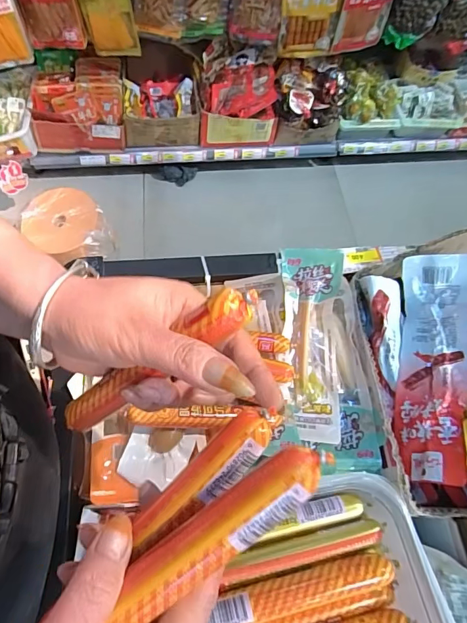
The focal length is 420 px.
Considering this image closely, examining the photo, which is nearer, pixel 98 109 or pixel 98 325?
pixel 98 325

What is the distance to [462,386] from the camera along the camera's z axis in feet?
1.47

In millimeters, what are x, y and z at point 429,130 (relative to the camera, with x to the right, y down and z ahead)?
(730, -681, 1618)

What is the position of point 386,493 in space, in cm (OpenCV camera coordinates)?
(11.7, 14.0, 34.4)

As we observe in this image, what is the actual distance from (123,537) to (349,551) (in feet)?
0.68

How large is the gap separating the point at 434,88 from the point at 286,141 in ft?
1.95

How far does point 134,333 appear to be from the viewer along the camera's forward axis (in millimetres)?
216

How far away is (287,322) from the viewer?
20.48 inches

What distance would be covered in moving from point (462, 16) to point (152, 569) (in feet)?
5.78

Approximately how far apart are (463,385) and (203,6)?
130.0 cm

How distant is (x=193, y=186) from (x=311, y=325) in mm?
1363

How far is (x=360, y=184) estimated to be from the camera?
1.93 metres

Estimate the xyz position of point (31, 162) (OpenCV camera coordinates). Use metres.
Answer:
(-0.738, -0.547, 1.460)

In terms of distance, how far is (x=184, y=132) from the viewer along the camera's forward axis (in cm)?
145.5

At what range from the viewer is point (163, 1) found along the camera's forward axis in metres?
1.19

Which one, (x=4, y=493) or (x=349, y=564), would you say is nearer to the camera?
(x=4, y=493)

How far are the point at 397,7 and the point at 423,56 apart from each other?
418 millimetres

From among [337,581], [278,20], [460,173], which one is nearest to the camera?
[337,581]

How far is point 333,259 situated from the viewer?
0.52 m

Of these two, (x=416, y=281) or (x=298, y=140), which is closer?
(x=416, y=281)

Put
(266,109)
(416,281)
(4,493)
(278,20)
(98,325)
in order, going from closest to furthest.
(98,325) → (4,493) → (416,281) → (278,20) → (266,109)

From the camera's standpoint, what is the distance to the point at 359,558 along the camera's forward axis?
1.091 feet

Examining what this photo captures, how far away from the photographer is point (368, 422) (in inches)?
18.85
